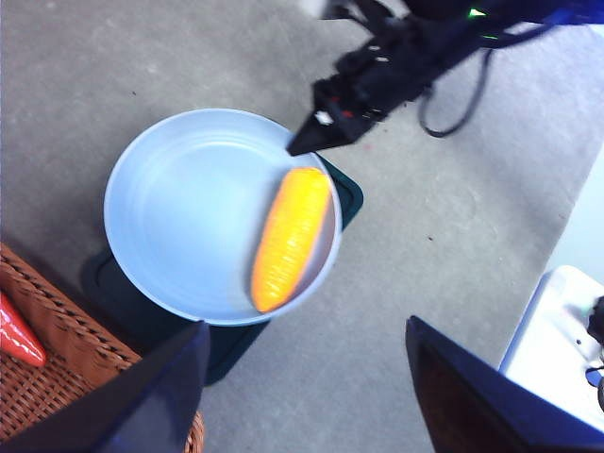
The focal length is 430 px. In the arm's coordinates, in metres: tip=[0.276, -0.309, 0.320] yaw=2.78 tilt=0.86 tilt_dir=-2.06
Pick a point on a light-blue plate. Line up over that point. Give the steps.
Light-blue plate: at (193, 184)
Where the gripper would land: (263, 418)
Gap right in the picture ≈ -0.082 m
Gap up in the picture ≈ 0.213 m
Picture right, in the arm's axes = (cos(yaw), sin(yaw)) = (cos(2.78), sin(2.78)) = (-0.935, 0.354)
Picture up, in the arm's axes = (-sin(yaw), cos(yaw)) = (-0.354, -0.935)
Move = gap right × picture right + gap up × picture up = -0.082 × (-0.935, 0.354) + 0.213 × (-0.354, -0.935) = (0.001, -0.228) m
Goal = tip + move = (0.276, -0.309) + (0.001, -0.228) = (0.277, -0.537) m
Distance to move = √(0.001² + (-0.228)²) = 0.228 m
Already lined up (within 0.02 m)? 0.228 ≥ 0.02, so no
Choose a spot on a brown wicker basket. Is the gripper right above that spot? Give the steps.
Brown wicker basket: at (87, 356)
Where the gripper would land: (263, 418)
Gap right in the picture ≈ -0.141 m
Gap up in the picture ≈ 0.040 m
Picture right, in the arm's axes = (cos(yaw), sin(yaw)) = (cos(2.78), sin(2.78)) = (-0.935, 0.354)
Picture up, in the arm's axes = (-sin(yaw), cos(yaw)) = (-0.354, -0.935)
Move = gap right × picture right + gap up × picture up = -0.141 × (-0.935, 0.354) + 0.040 × (-0.354, -0.935) = (0.118, -0.087) m
Goal = tip + move = (0.276, -0.309) + (0.118, -0.087) = (0.394, -0.396) m
Distance to move = √(0.118² + (-0.087)²) = 0.147 m
Lined up (within 0.02 m)? 0.147 ≥ 0.02, so no
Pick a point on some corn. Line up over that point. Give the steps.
Corn: at (294, 221)
Where the gripper would land: (263, 418)
Gap right in the picture ≈ 0.019 m
Gap up in the picture ≈ 0.165 m
Picture right, in the arm's axes = (cos(yaw), sin(yaw)) = (cos(2.78), sin(2.78)) = (-0.935, 0.354)
Picture up, in the arm's axes = (-sin(yaw), cos(yaw)) = (-0.354, -0.935)
Move = gap right × picture right + gap up × picture up = 0.019 × (-0.935, 0.354) + 0.165 × (-0.354, -0.935) = (-0.076, -0.148) m
Goal = tip + move = (0.276, -0.309) + (-0.076, -0.148) = (0.200, -0.457) m
Distance to move = √((-0.076)² + (-0.148)²) = 0.166 m
Already lined up (within 0.02 m)? 0.166 ≥ 0.02, so no
